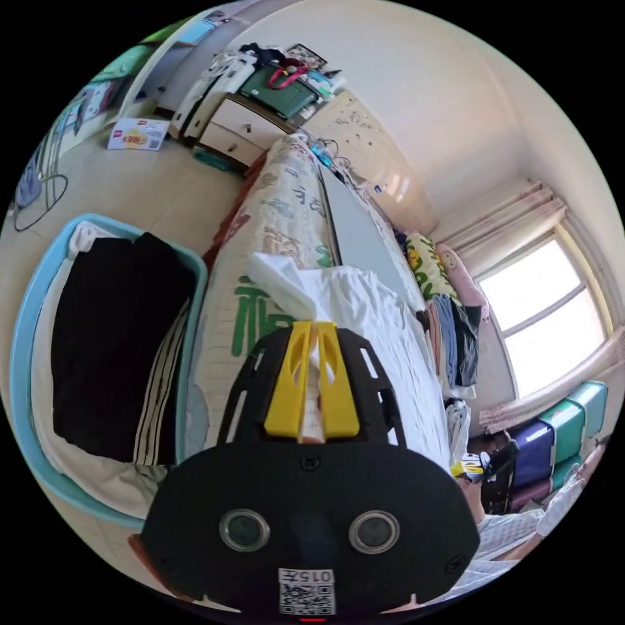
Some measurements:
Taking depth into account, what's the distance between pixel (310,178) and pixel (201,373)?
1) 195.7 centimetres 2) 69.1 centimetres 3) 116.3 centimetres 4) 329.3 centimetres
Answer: 2)
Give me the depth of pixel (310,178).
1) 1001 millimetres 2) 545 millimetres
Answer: 2)
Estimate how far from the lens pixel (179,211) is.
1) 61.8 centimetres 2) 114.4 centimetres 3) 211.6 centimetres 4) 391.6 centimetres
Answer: 1)
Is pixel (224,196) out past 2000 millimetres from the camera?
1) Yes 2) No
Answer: 2)
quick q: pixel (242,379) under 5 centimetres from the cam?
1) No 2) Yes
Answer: 1)
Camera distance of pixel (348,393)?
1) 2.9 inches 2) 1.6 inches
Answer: 1)
